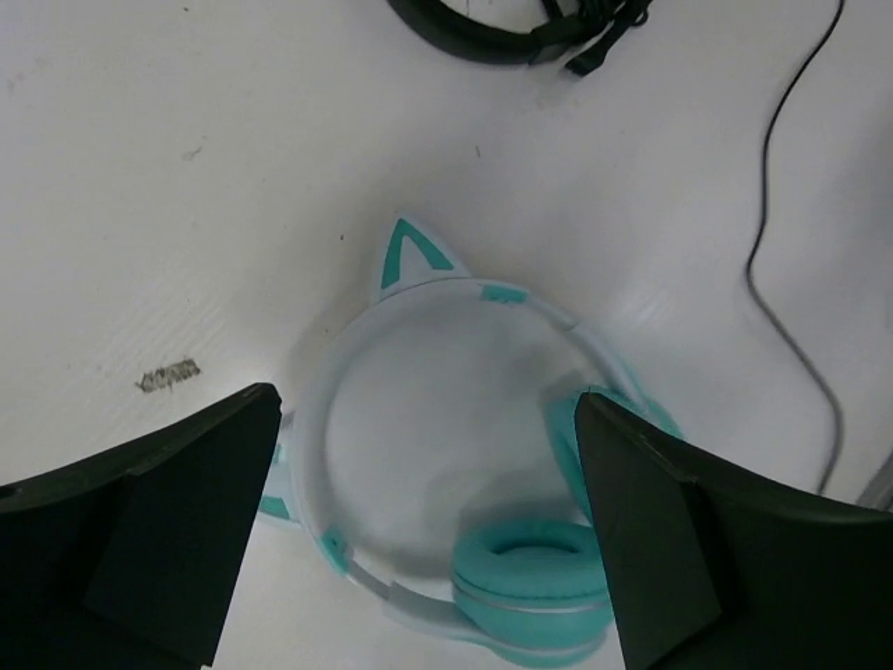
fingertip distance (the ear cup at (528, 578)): 5.7 inches
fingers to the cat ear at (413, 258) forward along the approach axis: 4.9 inches
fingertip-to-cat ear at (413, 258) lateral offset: left by 0.5 inches
